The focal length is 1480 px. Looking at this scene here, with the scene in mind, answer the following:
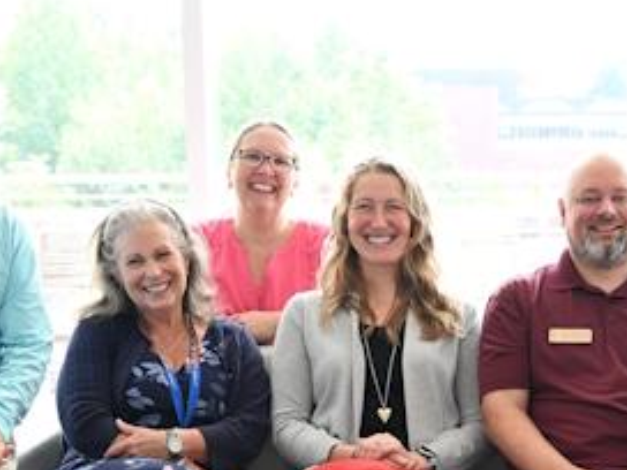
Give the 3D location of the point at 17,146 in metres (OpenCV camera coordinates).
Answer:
(-0.88, -0.26, 4.68)

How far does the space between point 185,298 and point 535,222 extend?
4.91 feet

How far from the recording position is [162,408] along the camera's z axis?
3278 mm

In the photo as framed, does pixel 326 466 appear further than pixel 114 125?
No

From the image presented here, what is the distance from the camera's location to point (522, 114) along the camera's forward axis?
4.46 meters

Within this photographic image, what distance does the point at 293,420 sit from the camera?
329 centimetres

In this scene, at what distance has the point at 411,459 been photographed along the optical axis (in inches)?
124

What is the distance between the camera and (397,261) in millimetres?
3367

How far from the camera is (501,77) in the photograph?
4.46 m

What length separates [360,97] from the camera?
4498 mm

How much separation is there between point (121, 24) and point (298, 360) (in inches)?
63.2

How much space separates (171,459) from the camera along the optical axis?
3192 millimetres

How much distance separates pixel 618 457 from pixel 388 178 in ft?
2.62

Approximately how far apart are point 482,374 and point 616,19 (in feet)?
5.20

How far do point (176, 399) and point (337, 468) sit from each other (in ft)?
1.47

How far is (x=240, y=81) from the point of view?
453cm

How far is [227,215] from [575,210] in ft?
3.86

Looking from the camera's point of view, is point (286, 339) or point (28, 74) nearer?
point (286, 339)

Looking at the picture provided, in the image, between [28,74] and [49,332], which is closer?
[49,332]

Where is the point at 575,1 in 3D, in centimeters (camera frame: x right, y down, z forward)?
(78, -70, 441)

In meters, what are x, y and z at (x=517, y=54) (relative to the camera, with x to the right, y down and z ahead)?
(0.61, -0.54, 4.45)
